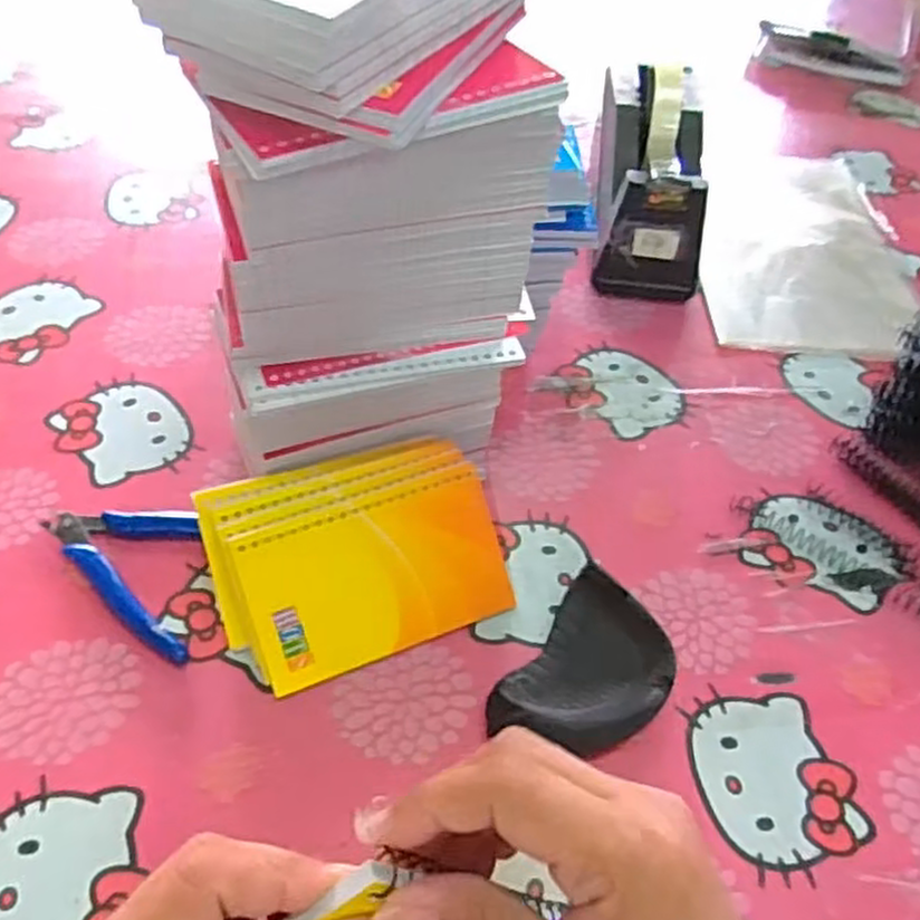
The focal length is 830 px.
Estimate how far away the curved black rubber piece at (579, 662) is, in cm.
40.7
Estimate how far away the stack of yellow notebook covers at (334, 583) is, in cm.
42.5
